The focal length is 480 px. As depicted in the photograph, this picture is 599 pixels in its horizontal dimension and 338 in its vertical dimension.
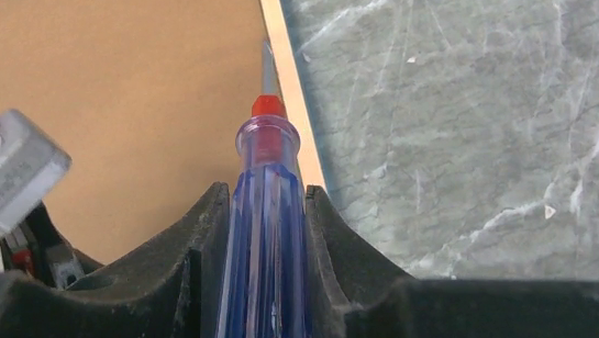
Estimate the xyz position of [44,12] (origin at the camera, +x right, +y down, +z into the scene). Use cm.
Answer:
(-22.8, -14.0, 40.9)

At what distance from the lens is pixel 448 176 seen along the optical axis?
0.318 meters

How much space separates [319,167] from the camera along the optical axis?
0.330 meters

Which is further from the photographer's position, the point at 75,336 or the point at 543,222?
the point at 543,222

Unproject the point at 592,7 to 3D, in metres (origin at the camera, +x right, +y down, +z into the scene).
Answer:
(0.201, -0.111, 0.321)

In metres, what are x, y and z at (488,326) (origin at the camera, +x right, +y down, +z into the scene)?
(0.013, 0.010, 0.033)

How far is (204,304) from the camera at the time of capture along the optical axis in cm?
9.5

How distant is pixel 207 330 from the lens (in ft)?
0.322

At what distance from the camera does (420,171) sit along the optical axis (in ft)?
1.058

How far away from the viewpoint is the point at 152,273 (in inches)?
3.10

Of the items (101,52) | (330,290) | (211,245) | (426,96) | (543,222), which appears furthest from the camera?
(101,52)

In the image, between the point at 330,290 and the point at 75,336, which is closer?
the point at 75,336

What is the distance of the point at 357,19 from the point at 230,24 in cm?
9.9

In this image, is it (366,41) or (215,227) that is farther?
(366,41)

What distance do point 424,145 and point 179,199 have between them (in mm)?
177

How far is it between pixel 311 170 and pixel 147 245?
0.236 meters

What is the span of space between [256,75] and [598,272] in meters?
0.255

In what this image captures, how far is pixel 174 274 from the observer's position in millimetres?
78

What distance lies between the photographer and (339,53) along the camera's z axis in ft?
1.154

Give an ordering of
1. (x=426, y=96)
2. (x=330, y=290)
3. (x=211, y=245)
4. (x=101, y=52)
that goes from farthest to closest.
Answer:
(x=101, y=52), (x=426, y=96), (x=211, y=245), (x=330, y=290)

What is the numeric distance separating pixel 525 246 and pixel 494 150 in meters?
0.063

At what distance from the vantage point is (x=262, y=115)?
0.593 ft

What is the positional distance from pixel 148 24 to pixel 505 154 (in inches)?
11.39
